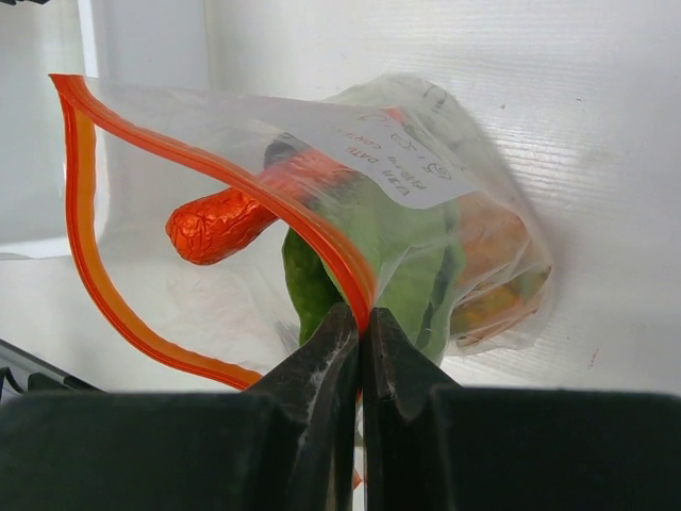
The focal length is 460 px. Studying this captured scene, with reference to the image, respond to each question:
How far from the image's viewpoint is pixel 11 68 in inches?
20.53

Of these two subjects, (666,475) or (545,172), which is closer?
(666,475)

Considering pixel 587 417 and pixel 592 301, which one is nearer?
pixel 587 417

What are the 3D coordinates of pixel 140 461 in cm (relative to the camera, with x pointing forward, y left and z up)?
(3.2, 1.3, -1.4)

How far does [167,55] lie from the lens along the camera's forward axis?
389mm

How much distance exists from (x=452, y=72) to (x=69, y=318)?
21.24 inches

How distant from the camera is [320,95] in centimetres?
39.2

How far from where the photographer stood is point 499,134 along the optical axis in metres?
0.325

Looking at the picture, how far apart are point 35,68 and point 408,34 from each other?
436 millimetres

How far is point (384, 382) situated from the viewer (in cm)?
8.5

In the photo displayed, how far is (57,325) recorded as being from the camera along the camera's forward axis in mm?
609

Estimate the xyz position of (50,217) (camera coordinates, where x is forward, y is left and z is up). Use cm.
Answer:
(55.5, 33.6, 4.5)

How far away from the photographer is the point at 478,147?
33.1 cm

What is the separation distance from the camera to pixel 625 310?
29.8 cm

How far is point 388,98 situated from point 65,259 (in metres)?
0.455

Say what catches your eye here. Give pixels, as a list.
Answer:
- red chili (225, 221)

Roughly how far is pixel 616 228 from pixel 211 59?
37.9 cm

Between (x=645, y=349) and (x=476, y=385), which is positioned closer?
(x=645, y=349)
